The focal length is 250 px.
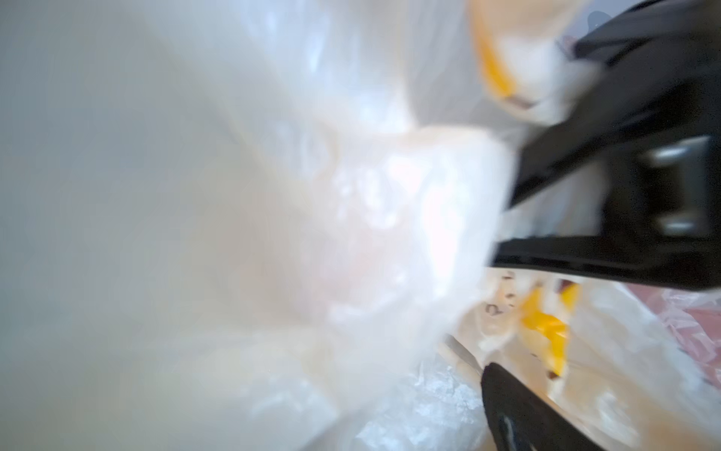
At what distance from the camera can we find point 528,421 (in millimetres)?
69

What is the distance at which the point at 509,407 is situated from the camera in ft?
0.25

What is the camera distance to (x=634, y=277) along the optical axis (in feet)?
0.25

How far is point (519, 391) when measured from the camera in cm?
7.6

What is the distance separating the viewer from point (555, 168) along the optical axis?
0.07 meters

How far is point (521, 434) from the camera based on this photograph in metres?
0.07

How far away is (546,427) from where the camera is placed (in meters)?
0.06

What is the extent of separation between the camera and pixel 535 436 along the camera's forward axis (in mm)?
66

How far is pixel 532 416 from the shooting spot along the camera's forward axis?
0.07m
